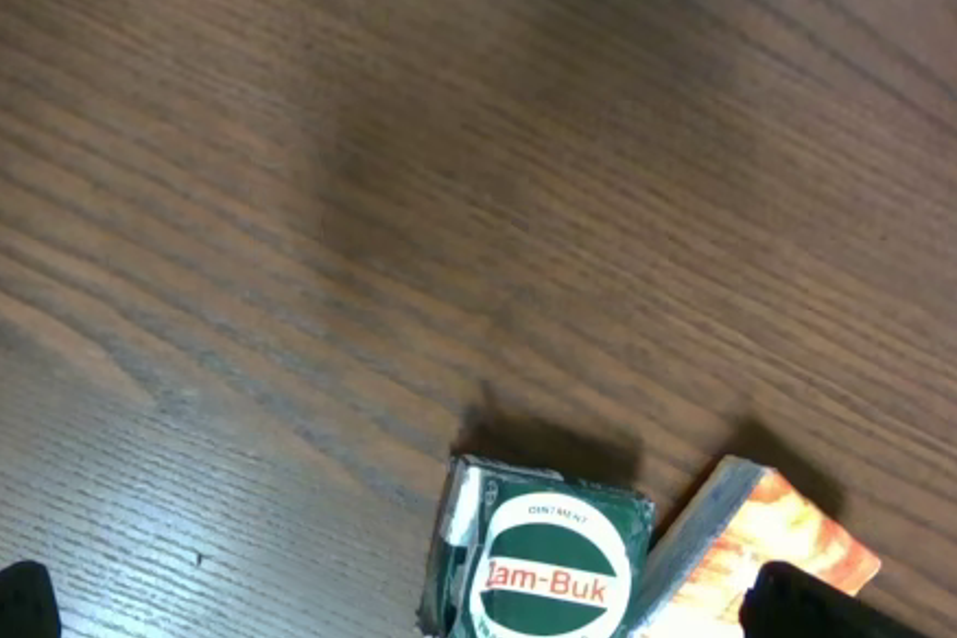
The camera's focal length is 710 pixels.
### How big is the sideways gap from the hand to the green Zam-Buk box near (542, 536), and which way? Answer in a sentence.
The side offset from the fingertips to the green Zam-Buk box near (542, 536) works out to 46 millimetres to the right.

### Would the green Zam-Buk box near (542, 536) remain out ahead of the end effector after it moves 60 millimetres forward? Return a boolean.
True

